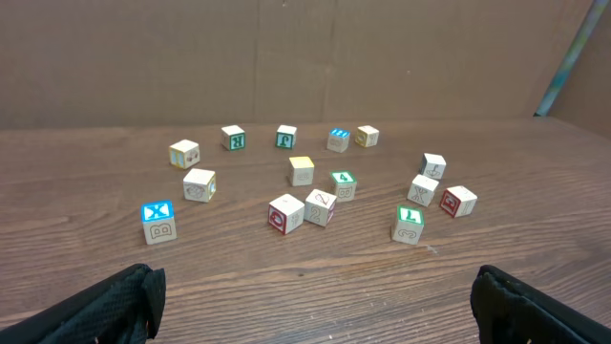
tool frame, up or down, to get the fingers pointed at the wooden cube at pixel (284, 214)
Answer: To aim directly at the wooden cube at pixel (284, 214), the end effector must shift, in its own frame, down.
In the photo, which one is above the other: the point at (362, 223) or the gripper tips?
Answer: In the photo, the point at (362, 223) is above the gripper tips.
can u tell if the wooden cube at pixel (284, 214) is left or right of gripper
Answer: From what I can see, left.
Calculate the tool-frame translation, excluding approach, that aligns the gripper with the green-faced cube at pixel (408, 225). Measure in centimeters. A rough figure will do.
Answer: Move the gripper 12 cm to the right and 14 cm down.
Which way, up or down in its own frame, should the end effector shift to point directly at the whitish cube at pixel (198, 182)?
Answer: In the gripper's own frame, the vertical direction toward the whitish cube at pixel (198, 182) is down.
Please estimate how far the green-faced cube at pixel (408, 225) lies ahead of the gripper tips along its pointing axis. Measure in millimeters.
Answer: About 221 mm.
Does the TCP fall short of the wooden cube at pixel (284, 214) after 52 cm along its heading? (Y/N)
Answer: N.
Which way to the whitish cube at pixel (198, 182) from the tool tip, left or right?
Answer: Easy: left.
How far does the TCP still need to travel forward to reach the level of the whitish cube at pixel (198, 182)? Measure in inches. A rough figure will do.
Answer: Around 10 in to go.
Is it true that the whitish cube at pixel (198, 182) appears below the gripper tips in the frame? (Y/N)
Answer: N.
